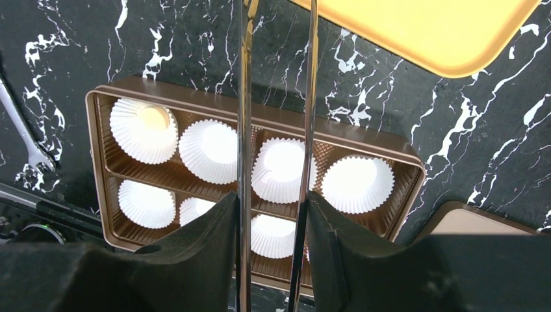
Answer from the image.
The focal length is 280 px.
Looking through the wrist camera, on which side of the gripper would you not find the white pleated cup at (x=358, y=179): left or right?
left
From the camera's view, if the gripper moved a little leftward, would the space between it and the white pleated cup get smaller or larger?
larger
